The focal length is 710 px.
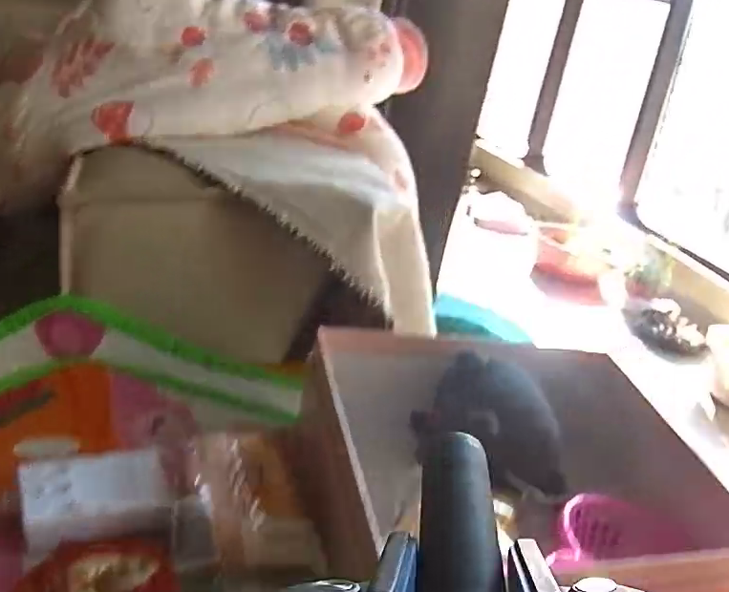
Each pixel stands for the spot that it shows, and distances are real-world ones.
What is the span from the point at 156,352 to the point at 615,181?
268.5cm

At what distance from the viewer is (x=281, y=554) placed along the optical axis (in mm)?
291

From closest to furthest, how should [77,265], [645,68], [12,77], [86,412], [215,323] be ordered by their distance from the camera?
[86,412] < [77,265] < [215,323] < [12,77] < [645,68]

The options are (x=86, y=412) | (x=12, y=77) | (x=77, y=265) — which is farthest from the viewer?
(x=12, y=77)

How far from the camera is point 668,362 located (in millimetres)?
1959

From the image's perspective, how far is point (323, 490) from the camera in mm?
337

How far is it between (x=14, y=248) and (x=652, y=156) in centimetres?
249.2

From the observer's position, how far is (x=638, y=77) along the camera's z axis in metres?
2.69

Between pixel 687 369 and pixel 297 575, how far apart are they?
1.92 meters

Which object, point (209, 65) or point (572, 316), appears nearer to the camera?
point (209, 65)

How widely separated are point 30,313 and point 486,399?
29.0 cm

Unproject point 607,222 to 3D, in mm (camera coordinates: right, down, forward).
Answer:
(935, -299, 2674)

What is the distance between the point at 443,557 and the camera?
0.409ft

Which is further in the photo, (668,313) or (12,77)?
(668,313)

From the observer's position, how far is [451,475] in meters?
0.15

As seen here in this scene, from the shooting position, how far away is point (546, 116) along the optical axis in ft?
10.60

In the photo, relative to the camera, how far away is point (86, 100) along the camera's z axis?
1.585ft

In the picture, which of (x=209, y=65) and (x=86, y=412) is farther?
(x=209, y=65)

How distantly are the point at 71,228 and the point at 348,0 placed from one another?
495mm

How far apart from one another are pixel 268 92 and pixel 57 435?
28.2 centimetres

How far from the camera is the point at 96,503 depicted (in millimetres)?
307

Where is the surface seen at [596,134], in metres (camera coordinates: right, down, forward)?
(0.988, -0.724, 2.953)

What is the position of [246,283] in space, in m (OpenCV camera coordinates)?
(-0.079, -0.009, 0.476)
